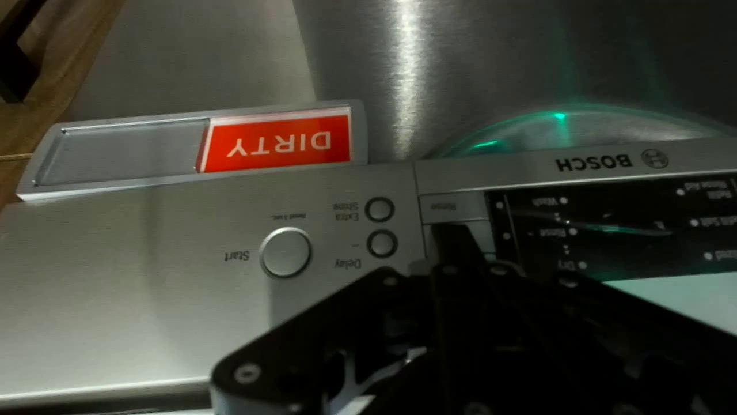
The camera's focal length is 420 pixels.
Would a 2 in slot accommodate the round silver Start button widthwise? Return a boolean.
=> True
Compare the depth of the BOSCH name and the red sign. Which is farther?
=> The red sign.
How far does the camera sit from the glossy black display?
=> Roughly 7.0 in.
